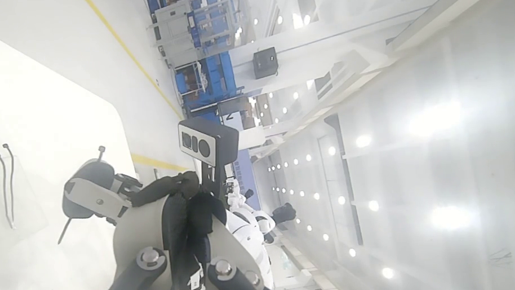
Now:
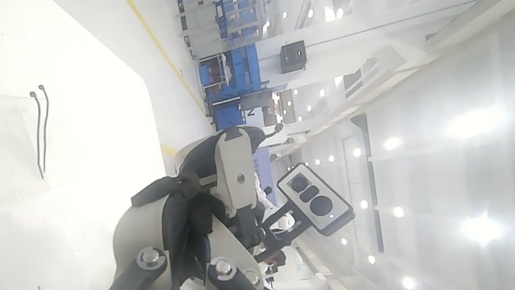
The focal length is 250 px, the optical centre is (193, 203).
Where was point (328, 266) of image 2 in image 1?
[313, 262]
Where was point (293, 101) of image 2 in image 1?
[269, 104]
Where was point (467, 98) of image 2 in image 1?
[427, 97]
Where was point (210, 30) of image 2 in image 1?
[184, 40]
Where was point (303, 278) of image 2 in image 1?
[290, 276]
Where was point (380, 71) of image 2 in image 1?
[347, 73]
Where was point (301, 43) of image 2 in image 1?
[272, 49]
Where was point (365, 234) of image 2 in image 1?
[345, 229]
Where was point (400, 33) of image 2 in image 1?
[363, 37]
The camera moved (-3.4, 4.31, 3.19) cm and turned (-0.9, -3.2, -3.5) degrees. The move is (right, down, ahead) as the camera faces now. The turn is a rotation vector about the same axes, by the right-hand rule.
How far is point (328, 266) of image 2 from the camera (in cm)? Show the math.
Same point in image 1: (313, 262)
Lens distortion: small
Corrected for the turn = (313, 262) rotated by (0.9, 3.2, 3.5) degrees = (326, 267)
Parallax in x = 326 - 328 = -2 px, too small to triangulate
Depth by eye ≈ 648.7 cm
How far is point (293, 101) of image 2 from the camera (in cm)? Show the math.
Same point in image 1: (269, 104)
Lens distortion: small
Corrected for the turn = (269, 104) rotated by (0.9, 3.2, 3.5) degrees = (291, 103)
Parallax in x = 291 - 293 = -2 px, too small to triangulate
Depth by eye ≈ 656.6 cm
